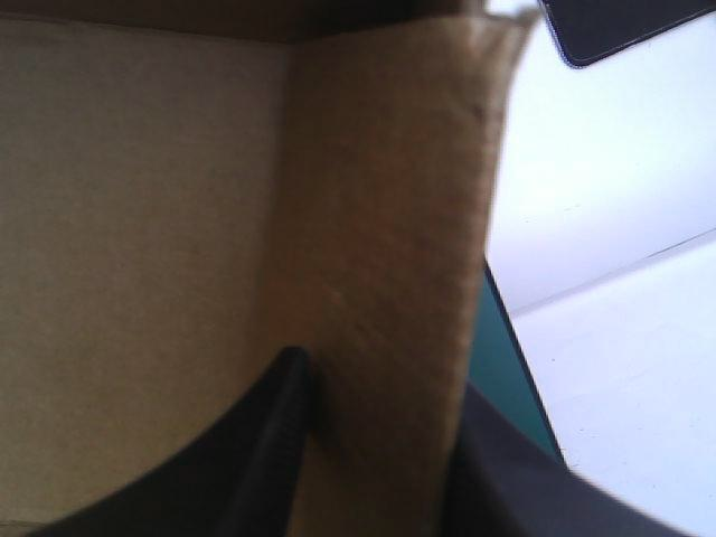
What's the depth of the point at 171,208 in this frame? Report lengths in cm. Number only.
17.1
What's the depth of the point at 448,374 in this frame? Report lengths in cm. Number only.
9.7
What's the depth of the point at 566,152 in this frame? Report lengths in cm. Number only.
30.3
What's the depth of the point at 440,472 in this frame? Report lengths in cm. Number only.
9.5
